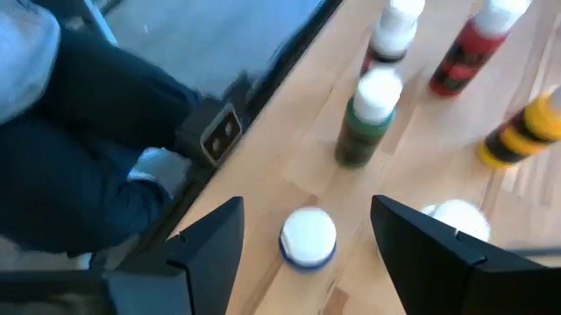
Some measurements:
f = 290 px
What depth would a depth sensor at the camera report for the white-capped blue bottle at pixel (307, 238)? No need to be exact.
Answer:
0.14 meters
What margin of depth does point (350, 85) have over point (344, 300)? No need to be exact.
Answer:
0.08 meters
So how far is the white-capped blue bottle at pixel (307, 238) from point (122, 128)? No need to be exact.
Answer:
0.55 meters
